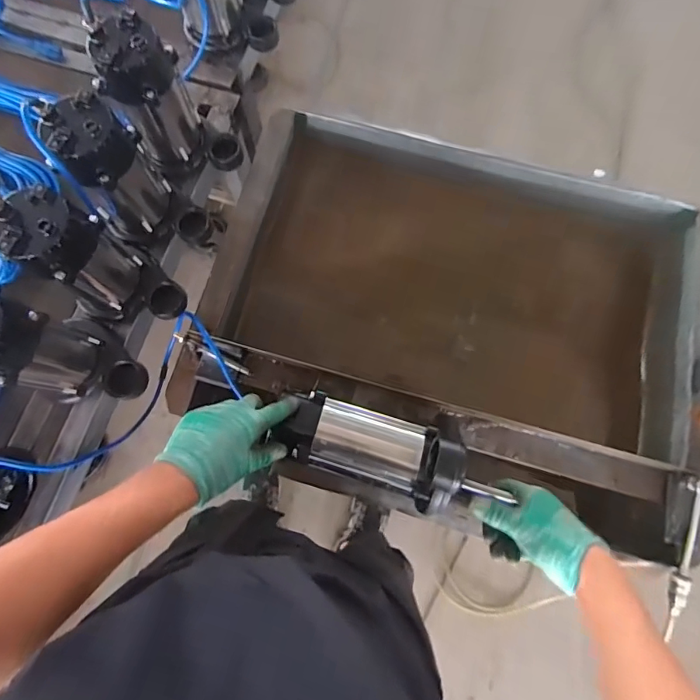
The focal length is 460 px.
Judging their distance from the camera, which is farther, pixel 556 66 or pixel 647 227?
pixel 556 66

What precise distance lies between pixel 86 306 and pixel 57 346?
103 mm

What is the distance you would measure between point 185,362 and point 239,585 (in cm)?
35.4

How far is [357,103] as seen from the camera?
5.593ft

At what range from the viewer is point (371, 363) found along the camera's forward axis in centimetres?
87.1

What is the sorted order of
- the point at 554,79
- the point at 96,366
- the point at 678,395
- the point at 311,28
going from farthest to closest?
the point at 554,79 > the point at 311,28 > the point at 678,395 > the point at 96,366

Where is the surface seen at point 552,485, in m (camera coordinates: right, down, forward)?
(0.342, 0.225, 0.834)

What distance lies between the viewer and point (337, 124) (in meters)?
0.759

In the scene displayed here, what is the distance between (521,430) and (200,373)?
1.537ft

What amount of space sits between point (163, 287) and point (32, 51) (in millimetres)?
511

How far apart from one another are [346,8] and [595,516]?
171.4 centimetres

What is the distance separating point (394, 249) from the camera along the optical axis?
33.50 inches

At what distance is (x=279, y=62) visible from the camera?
1593mm

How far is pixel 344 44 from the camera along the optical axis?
5.226 ft

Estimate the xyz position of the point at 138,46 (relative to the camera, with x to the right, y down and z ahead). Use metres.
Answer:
(-0.256, -0.368, 0.504)

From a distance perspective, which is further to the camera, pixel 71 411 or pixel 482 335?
pixel 482 335

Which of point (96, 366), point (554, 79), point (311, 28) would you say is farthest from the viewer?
point (554, 79)

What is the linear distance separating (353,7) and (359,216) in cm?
121.9

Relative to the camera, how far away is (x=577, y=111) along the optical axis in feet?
5.675

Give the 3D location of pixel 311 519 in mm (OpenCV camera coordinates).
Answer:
(-118, 483, 1395)

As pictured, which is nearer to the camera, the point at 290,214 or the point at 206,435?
the point at 206,435

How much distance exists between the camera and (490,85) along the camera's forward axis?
1774 millimetres

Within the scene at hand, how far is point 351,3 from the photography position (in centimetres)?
152.8
